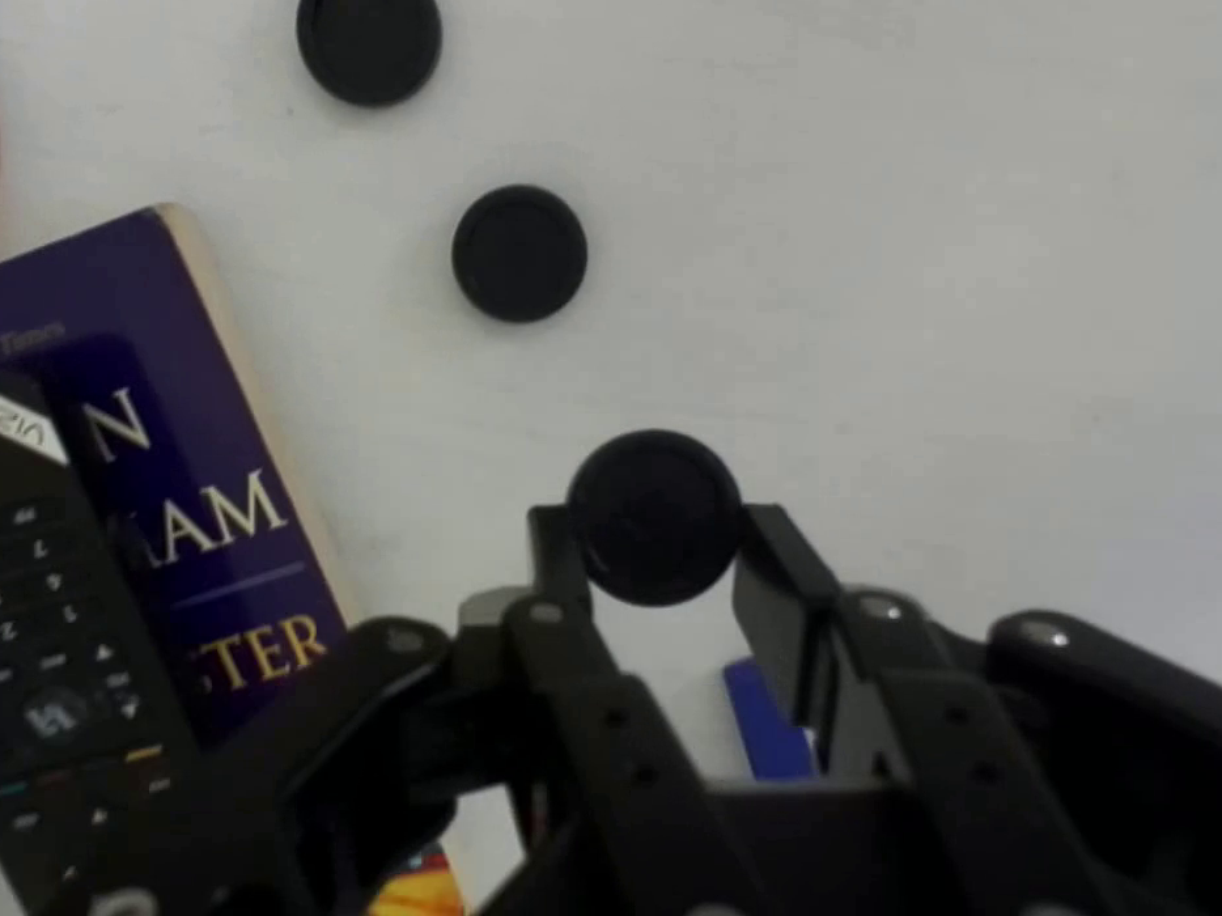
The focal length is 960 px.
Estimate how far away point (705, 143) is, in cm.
22.0
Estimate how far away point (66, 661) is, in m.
0.200
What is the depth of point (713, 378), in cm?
23.5
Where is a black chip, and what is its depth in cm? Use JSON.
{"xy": [370, 28], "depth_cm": 21.1}
